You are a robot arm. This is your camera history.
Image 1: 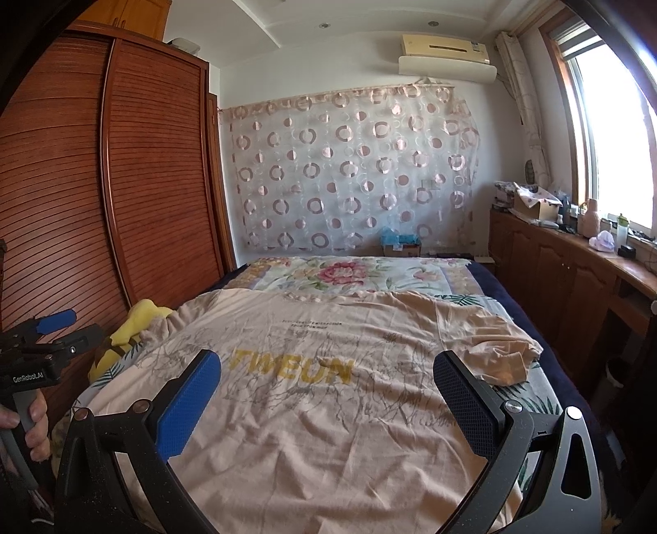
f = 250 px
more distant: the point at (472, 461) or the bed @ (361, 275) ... the bed @ (361, 275)
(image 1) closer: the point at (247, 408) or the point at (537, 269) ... the point at (247, 408)
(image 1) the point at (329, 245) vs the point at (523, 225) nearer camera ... the point at (523, 225)
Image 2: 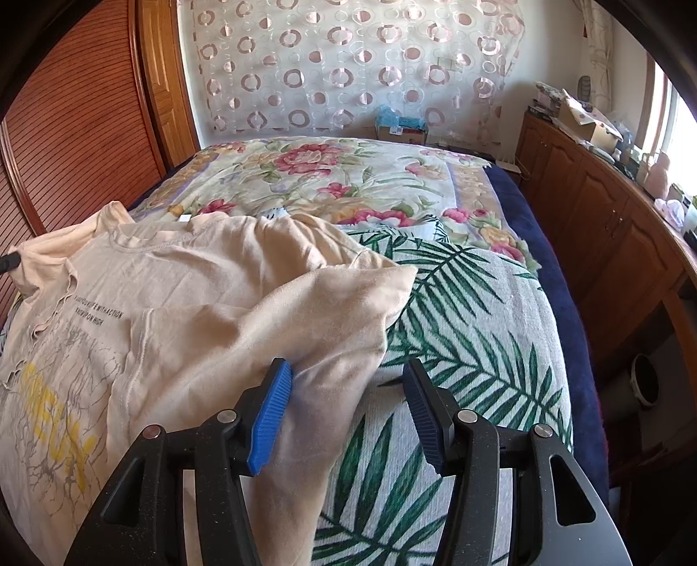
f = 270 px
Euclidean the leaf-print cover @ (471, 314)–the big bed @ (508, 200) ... 2.7 ft
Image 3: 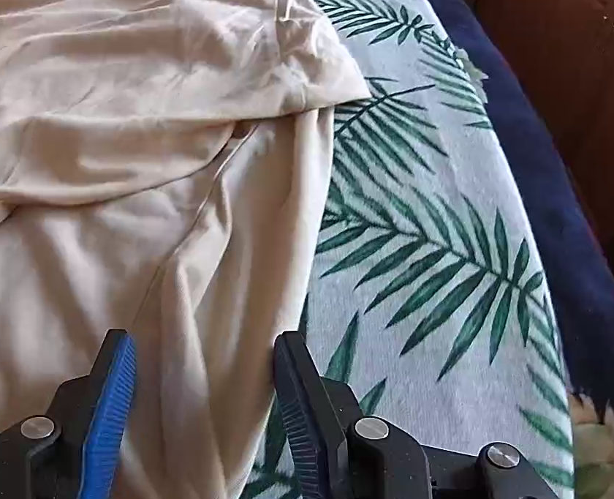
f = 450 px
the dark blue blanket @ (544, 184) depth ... 2.2 ft
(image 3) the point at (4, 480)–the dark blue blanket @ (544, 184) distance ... 2.6 ft
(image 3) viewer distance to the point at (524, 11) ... 4.6 ft
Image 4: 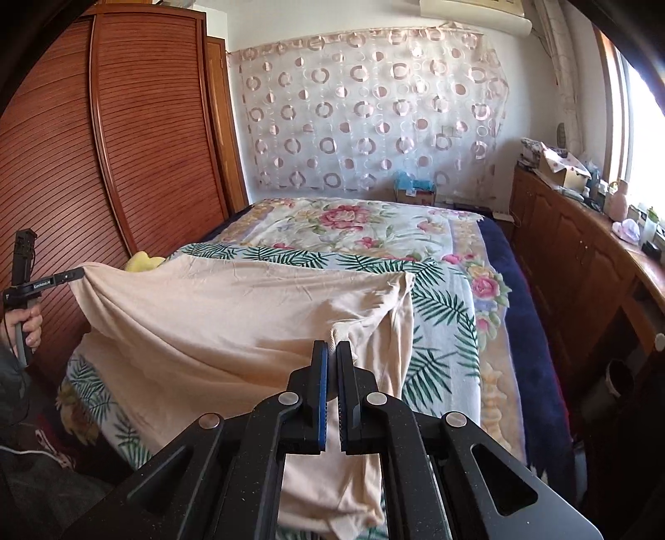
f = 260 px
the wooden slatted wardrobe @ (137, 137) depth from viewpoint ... 2.3 ft
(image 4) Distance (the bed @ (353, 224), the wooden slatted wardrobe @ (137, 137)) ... 3.6 ft
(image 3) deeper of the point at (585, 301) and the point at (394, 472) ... the point at (585, 301)
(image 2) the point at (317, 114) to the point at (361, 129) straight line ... 1.0 ft
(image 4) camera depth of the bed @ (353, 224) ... 4.1 ft
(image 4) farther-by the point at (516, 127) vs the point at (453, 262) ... 1.3 ft
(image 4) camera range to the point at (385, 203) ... 4.7 ft
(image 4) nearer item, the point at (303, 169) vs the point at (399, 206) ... the point at (399, 206)
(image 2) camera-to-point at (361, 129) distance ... 5.0 ft
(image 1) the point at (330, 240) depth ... 7.1 ft
